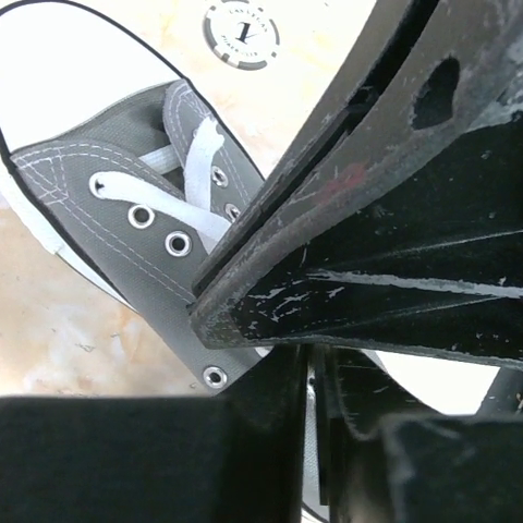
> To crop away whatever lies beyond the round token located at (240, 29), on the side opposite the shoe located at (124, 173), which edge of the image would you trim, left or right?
right
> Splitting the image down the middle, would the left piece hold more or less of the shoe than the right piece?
more
